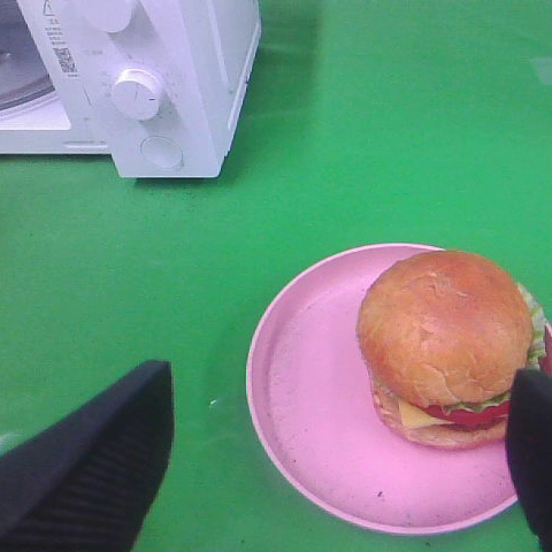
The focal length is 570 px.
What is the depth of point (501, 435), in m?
0.346
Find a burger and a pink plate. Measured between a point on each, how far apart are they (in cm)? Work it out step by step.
Burger: pixel (444, 334), depth ≈ 30.7 cm
Pink plate: pixel (313, 403), depth ≈ 38.4 cm
Offset across the image ≈ 9.4 cm
Depth offset = 38.4 - 30.7 = 7.7 cm
Straight-line distance = √(offset across the image² + depth offset²) = √(9.4² + 7.7²) = 12.2 cm
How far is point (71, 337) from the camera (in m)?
0.434
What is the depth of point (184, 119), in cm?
48.5
